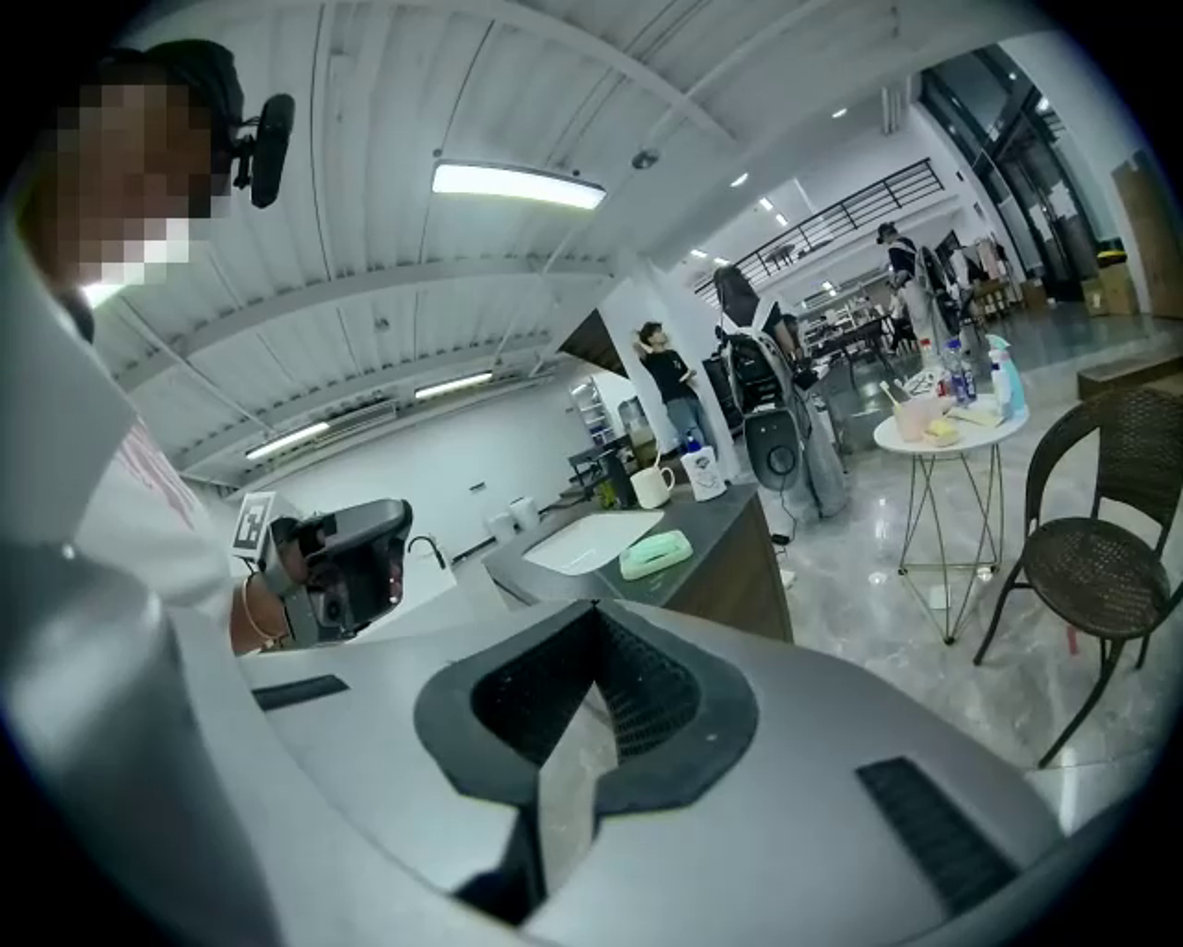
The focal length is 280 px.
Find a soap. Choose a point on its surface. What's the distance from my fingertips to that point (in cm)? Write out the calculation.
Where the fingertips would meet: pixel (578, 593), depth ≈ 10.7 cm
Soap: pixel (657, 552), depth ≈ 46.1 cm
Ahead = object depth − fingertip depth = 46.1 − 10.7 = 35.4 cm
Right of the fingertips ≈ 11.2 cm
Down from the fingertips ≈ 10.2 cm
Straight-line distance = √(ahead² + right² + down²) = √(35.4² + 11.2² + 10.2²) = 38.5 cm
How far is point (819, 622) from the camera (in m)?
0.84
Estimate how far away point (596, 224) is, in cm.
226.7
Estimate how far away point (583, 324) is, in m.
4.23
